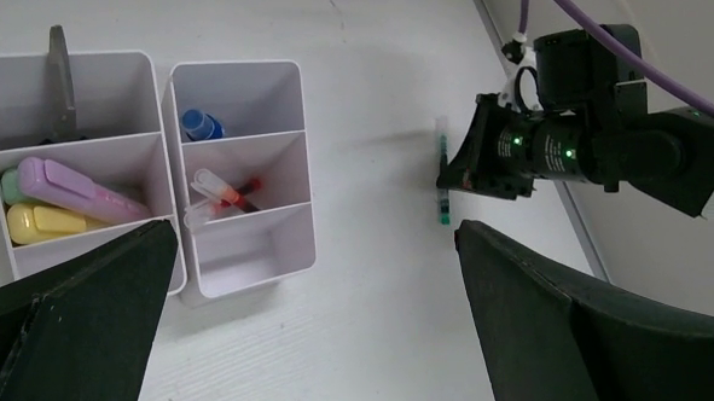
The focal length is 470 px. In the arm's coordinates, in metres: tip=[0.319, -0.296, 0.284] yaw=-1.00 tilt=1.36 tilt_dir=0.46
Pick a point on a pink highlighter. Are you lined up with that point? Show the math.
Pink highlighter: pixel (45, 180)
Where the gripper would land if it went straight down: (171, 331)
Error right in the image ≈ -0.096 m
Error up in the image ≈ 0.062 m
Image right, in the arm's axes = (cos(yaw), sin(yaw)) = (cos(-1.00), sin(-1.00)) = (0.540, -0.841)
Image up, in the arm's axes = (-sin(yaw), cos(yaw)) = (0.841, 0.540)
Move = error right × image right + error up × image up = -0.096 × (0.540, -0.841) + 0.062 × (0.841, 0.540) = (0.000, 0.114) m
Goal = tip + move = (0.319, -0.296) + (0.000, 0.114) = (0.319, -0.182) m
Distance to move = √(0.000² + 0.114²) = 0.114 m
Lined up (within 0.02 m)? 0.114 ≥ 0.02, so no
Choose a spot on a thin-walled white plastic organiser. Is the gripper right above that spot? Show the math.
Thin-walled white plastic organiser: pixel (247, 250)
Where the gripper would land if it went straight down: (171, 331)
Error right in the image ≈ 0.054 m
Error up in the image ≈ 0.071 m
Image right, in the arm's axes = (cos(yaw), sin(yaw)) = (cos(-1.00), sin(-1.00)) = (0.540, -0.841)
Image up, in the arm's axes = (-sin(yaw), cos(yaw)) = (0.841, 0.540)
Move = error right × image right + error up × image up = 0.054 × (0.540, -0.841) + 0.071 × (0.841, 0.540) = (0.089, -0.007) m
Goal = tip + move = (0.319, -0.296) + (0.089, -0.007) = (0.408, -0.303) m
Distance to move = √(0.089² + (-0.007)²) = 0.089 m
Lined up (within 0.02 m)? 0.089 ≥ 0.02, so no
